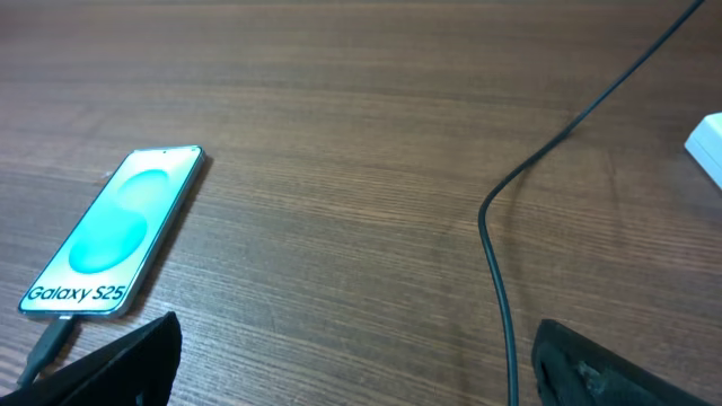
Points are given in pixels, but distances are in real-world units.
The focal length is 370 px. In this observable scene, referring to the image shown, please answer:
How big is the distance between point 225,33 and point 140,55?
0.107 meters

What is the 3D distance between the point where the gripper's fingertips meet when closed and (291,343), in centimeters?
10.5

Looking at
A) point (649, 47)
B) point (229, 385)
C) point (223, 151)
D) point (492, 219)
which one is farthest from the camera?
point (649, 47)

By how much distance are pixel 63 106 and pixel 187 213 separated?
253 mm

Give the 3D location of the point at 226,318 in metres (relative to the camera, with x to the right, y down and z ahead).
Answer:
(-0.072, 0.064, 0.200)

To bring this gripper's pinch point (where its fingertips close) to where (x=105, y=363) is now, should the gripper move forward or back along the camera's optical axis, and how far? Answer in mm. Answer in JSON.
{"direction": "back", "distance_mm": 27}

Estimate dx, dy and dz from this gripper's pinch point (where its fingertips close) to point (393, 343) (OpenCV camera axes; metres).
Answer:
(0.018, 0.036, 0.087)

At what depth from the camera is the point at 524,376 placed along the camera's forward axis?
166 millimetres

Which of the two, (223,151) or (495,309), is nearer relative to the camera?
(495,309)

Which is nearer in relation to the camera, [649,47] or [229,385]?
[229,385]

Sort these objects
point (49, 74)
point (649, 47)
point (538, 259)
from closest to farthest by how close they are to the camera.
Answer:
point (538, 259) < point (649, 47) < point (49, 74)

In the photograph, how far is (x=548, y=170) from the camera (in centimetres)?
25.1

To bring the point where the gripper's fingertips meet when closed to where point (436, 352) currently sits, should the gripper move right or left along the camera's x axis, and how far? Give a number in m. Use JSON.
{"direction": "right", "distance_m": 0.038}

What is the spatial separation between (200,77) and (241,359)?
322 millimetres

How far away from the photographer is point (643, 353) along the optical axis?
6.59 inches

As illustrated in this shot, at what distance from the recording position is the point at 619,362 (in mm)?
69

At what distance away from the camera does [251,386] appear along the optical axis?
17.4cm

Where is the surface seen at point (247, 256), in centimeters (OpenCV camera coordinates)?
(-6.8, 3.4, 22.7)

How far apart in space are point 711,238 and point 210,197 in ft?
1.027

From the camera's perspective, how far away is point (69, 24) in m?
0.559

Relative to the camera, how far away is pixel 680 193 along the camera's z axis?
0.746 feet

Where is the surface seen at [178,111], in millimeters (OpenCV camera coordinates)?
(-173, -88, 352)

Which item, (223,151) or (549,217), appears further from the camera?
(223,151)

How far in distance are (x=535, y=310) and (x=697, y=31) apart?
377 mm

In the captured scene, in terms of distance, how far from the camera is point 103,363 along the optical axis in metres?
0.067

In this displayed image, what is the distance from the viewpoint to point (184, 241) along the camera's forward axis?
0.240 m

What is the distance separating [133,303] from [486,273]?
0.667 ft
